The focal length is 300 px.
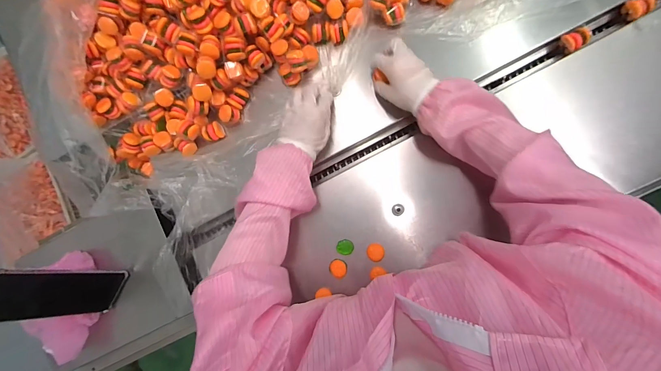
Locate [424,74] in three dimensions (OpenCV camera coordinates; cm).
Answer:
(13.2, -15.6, 42.3)

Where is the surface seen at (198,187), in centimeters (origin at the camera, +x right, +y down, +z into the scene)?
(-22.3, 0.3, 51.1)

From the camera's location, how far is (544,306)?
10.52 inches

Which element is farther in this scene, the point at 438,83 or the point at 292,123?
the point at 292,123

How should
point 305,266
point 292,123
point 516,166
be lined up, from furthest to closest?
point 305,266 > point 292,123 > point 516,166

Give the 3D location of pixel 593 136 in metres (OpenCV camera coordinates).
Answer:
(0.478, -0.090, 0.547)

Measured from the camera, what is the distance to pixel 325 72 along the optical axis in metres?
0.511

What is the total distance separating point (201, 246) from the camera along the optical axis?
54.7 cm

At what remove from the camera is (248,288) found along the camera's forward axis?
358 millimetres

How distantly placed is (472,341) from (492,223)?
0.301 meters

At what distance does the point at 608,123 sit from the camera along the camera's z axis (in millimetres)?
522

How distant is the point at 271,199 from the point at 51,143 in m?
0.460

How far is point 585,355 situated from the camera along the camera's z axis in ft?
0.647

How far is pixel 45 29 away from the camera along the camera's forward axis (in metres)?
0.495

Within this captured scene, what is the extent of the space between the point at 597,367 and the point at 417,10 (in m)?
0.531

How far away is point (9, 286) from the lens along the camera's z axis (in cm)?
40.2

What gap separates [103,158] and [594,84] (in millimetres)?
878

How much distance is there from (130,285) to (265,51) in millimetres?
475

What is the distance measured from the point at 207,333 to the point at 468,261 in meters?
0.281

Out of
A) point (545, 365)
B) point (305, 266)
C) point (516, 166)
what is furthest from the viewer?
point (305, 266)

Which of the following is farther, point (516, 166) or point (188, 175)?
point (188, 175)

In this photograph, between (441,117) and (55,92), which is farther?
(55,92)

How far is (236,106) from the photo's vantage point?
534mm
